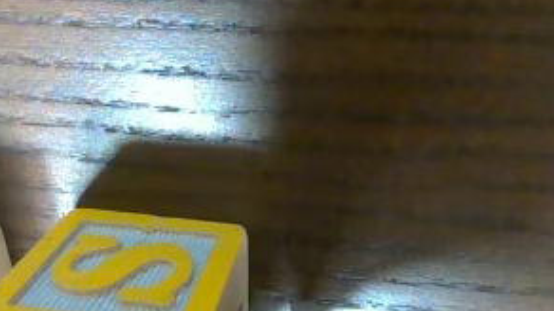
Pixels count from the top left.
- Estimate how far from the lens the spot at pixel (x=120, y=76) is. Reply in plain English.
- Roughly 91mm.
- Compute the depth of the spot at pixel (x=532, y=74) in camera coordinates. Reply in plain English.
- Estimated at 82mm.
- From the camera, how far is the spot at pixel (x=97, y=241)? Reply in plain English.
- I'd estimate 90mm.
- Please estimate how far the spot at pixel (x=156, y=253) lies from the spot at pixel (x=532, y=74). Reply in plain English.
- Approximately 57mm.
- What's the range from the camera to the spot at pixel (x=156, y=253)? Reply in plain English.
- Around 88mm.
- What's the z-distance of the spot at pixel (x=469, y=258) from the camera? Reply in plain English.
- Its depth is about 94mm.
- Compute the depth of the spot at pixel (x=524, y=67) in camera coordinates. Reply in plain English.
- It's roughly 82mm from the lens.
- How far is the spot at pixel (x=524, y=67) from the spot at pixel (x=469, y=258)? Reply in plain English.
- 30mm or so.
